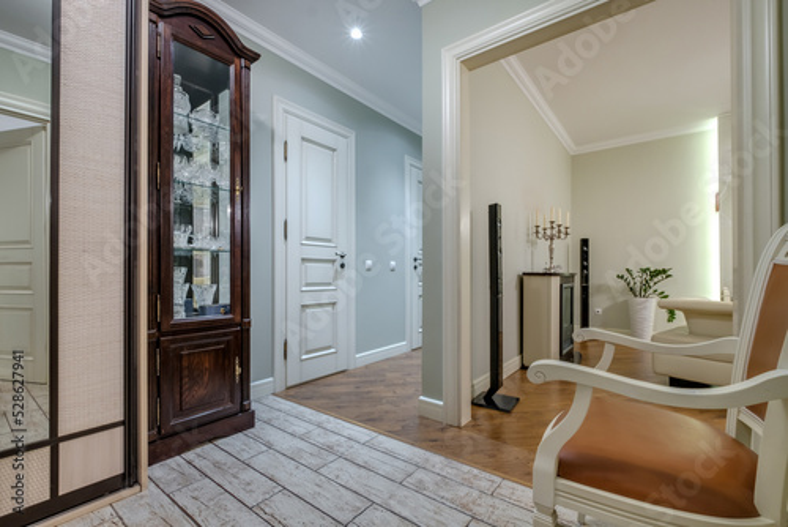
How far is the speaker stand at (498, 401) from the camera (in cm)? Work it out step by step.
Edges: (474, 397), (516, 406)
Actual span ≈ 28.3 cm
Span in the image = √((516 - 474)² + (406 - 397)²) = 43 px
Focal length ≈ 340 px
Depth = focal length × actual span / span in the image = 340 × 28.3 / 43 = 223.8 cm
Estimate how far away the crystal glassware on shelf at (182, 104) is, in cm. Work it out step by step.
Edges: (180, 75), (180, 135)
Actual span ≈ 31.4 cm
Span in the image = 135 - 75 = 60 px
Depth = focal length × actual span / span in the image = 340 × 31.4 / 60 = 177.9 cm
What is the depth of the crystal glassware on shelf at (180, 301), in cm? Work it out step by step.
Edges: (181, 283), (180, 319)
Actual span ≈ 18.1 cm
Span in the image = √((181 - 180)² + (319 - 283)²) = 36 px
Depth = focal length × actual span / span in the image = 340 × 18.1 / 36 = 170.9 cm
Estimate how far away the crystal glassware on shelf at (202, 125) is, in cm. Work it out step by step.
Edges: (208, 102), (208, 140)
Actual span ≈ 20.7 cm
Span in the image = 140 - 102 = 38 px
Depth = focal length × actual span / span in the image = 340 × 20.7 / 38 = 185.2 cm
